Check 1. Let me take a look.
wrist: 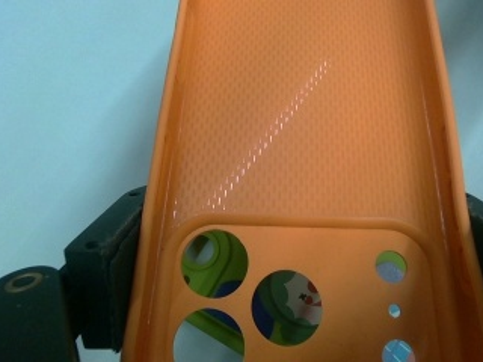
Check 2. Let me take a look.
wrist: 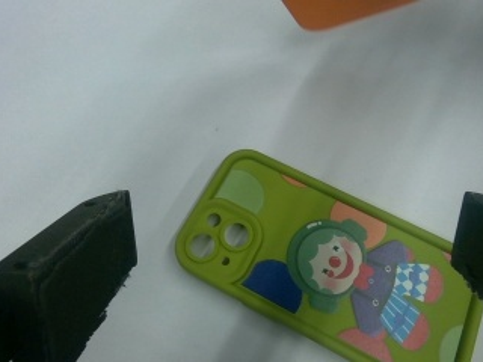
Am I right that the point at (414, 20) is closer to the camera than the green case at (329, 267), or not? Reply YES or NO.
NO
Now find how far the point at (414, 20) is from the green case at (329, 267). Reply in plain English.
Around 8 in.
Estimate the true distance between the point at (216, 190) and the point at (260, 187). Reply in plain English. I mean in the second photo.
Close to 1 in.
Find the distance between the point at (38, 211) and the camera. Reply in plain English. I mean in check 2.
About 8 in.
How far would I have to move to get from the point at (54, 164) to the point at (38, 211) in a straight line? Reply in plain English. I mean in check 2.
1 in
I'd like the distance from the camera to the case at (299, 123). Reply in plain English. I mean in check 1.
The case at (299, 123) sits about 4 in away.
